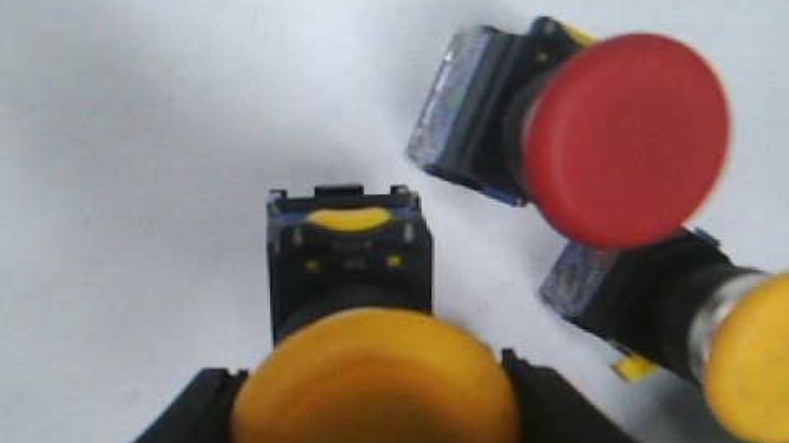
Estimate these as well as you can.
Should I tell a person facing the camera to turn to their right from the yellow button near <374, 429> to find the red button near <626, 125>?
no
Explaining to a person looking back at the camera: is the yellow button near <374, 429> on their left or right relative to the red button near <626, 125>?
right
